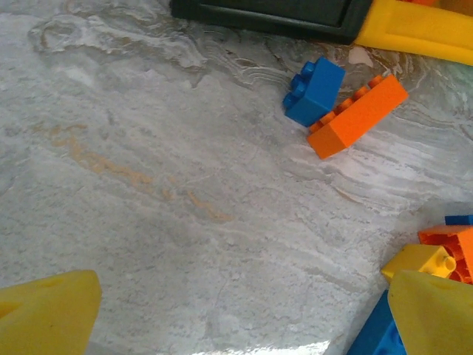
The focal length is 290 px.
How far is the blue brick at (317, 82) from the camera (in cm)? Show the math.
True span ≈ 4.3 cm
Endpoints: (298, 122), (329, 60)
Apparent span = sqrt((329 - 298)^2 + (122 - 60)^2) = 69 px
Distance from the camera = focal length * true span / apparent span = 290 * 4.3 / 69 = 18.1 cm
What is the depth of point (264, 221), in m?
0.187
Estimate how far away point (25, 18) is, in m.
0.171
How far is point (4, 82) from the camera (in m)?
0.162
